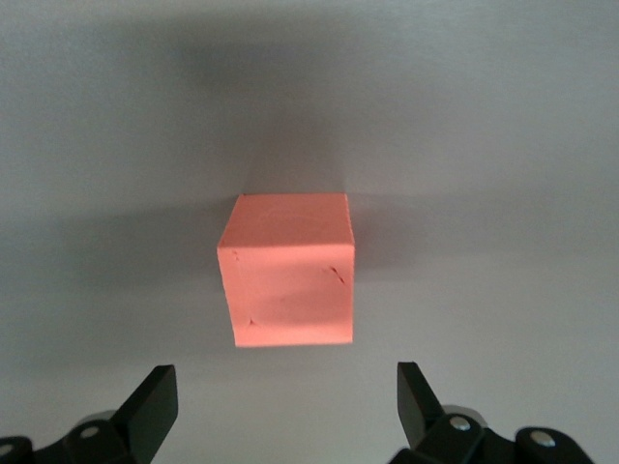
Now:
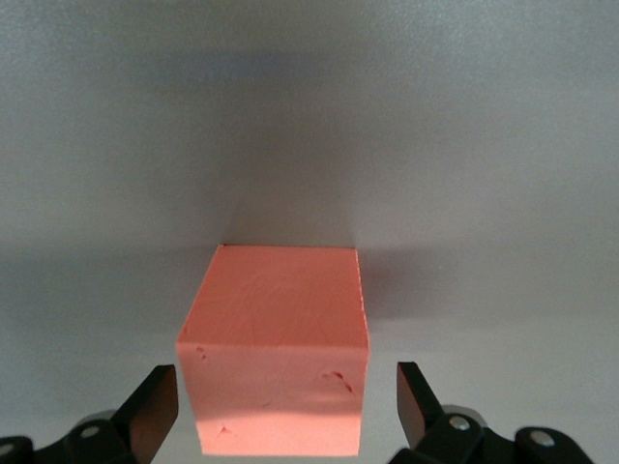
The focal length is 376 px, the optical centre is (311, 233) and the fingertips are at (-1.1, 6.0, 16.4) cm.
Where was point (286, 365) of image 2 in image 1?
[296, 262]
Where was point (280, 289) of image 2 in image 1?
[288, 217]
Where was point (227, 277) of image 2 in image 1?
[249, 212]
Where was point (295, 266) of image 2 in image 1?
[299, 205]
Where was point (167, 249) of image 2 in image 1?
[200, 201]
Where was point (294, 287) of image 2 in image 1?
[299, 216]
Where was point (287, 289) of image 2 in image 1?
[294, 217]
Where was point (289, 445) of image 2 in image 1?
[301, 332]
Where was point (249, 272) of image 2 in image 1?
[264, 209]
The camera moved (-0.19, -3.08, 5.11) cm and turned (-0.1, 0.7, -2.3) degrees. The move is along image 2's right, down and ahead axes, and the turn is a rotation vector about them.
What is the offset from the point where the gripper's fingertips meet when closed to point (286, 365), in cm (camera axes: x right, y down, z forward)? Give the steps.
Same point in image 1: (296, 262)
Lens distortion: small
Corrected for the turn = (296, 262) rotated by (0.1, -0.7, 2.3) degrees = (290, 261)
Shift in y = 261 - 365 = -104 px
Pixels from centre = 261 - 233 = 28 px
Depth = (focal length × move down - pixels from centre × move ahead) / shift = (376 × (-3.08) - 28 × 5.11) / (-104) = (-1158.08 - 143.08) / (-104) = -1301.16 / (-104) = 12.5 cm
Right of the camera = (x - centre x) × depth / focal length = (286 - 311) × 12.5 / 376 = -0.8 cm
Down from the camera = (y - centre y) × depth / focal length = (365 - 233) × 12.5 / 376 = 4.4 cm
Offset = (right, down, depth) - fingertips = (-0.8, 4.4, 12.5) - (-1.1, 6.0, 16.4) = (0.3, -1.6, -3.9) cm
Between the fingers? no
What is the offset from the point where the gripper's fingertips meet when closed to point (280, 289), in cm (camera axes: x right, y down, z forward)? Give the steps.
Same point in image 1: (288, 217)
Lens distortion: small
Corrected for the turn = (288, 217) rotated by (0.1, -0.7, 2.3) degrees = (284, 215)
Shift in y = 215 - 289 = -74 px
Pixels from centre = 215 - 233 = -18 px
Depth = (focal length × move down - pixels from centre × move ahead) / shift = (376 × (-3.08) - (-18) × 5.11) / (-74) = (-1158.08 - (-91.98)) / (-74) = -1066.1 / (-74) = 14.4 cm
Right of the camera = (x - centre x) × depth / focal length = (280 - 311) × 14.4 / 376 = -1.2 cm
Down from the camera = (y - centre y) × depth / focal length = (289 - 233) × 14.4 / 376 = 2.1 cm
Offset = (right, down, depth) - fingertips = (-1.2, 2.1, 14.4) - (-1.1, 6.0, 16.4) = (-0.1, -3.9, -2.0) cm
Between the fingers? no
